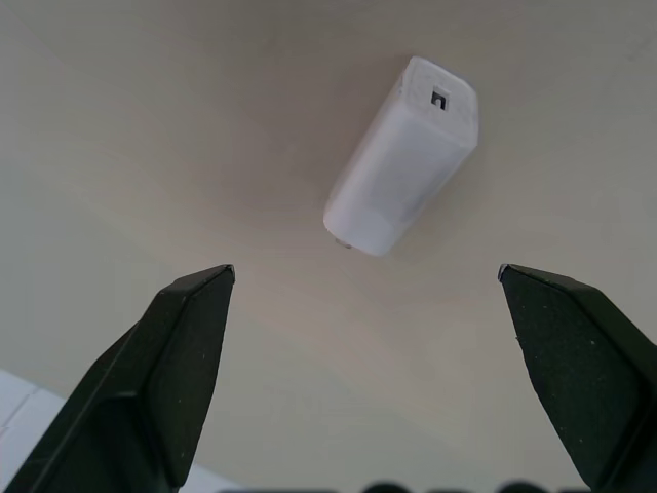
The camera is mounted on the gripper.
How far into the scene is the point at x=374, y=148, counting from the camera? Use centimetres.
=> 11.8 centimetres.
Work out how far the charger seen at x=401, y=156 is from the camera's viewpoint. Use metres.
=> 0.115 metres.
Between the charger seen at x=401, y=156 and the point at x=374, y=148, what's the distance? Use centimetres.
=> 0.9 centimetres.
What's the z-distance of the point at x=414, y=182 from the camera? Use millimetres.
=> 120 millimetres.
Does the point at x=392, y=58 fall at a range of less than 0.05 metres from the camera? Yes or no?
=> No.
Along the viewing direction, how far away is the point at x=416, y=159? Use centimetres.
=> 11.5 centimetres.
